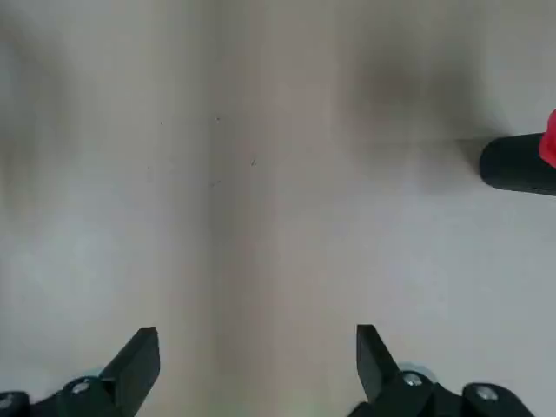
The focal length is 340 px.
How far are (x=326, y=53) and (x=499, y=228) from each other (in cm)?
45.3

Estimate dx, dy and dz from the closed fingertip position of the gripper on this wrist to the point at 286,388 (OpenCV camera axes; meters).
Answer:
(0.023, 0.306, 0.520)

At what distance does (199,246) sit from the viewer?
63.3cm

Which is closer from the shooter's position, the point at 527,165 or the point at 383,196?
the point at 527,165

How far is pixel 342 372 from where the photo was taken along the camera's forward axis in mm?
669

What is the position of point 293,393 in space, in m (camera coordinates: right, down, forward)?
(0.028, 0.373, 0.677)

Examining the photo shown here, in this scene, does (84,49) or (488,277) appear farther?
(488,277)

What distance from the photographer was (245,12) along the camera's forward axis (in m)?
0.572

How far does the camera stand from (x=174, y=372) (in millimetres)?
671

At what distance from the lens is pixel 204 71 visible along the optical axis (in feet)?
1.925

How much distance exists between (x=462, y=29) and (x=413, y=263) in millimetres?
421

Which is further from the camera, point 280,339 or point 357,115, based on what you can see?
point 280,339

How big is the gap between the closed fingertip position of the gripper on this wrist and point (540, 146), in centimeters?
33.9

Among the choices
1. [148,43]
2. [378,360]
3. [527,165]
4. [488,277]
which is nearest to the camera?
[378,360]

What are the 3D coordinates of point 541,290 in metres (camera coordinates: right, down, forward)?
(0.505, 0.155, 0.641)

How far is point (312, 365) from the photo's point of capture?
0.667 m

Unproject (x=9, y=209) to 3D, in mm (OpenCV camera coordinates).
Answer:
(-506, 0, 625)

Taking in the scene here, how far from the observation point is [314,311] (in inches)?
25.62

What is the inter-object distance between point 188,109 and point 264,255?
11.75 inches

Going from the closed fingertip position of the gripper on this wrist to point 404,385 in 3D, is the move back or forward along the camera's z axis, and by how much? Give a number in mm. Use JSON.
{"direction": "back", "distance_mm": 62}

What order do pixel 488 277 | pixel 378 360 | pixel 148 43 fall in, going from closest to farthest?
pixel 378 360 → pixel 148 43 → pixel 488 277

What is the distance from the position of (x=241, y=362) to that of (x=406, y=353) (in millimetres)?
328

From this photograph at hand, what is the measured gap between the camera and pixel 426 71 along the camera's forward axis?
584mm

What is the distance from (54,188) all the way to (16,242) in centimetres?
13.1

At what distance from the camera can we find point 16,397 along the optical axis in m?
0.114

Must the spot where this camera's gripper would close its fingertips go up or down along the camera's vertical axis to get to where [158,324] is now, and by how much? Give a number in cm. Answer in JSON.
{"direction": "down", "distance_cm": 17.0}

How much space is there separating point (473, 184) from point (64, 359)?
85.9 centimetres
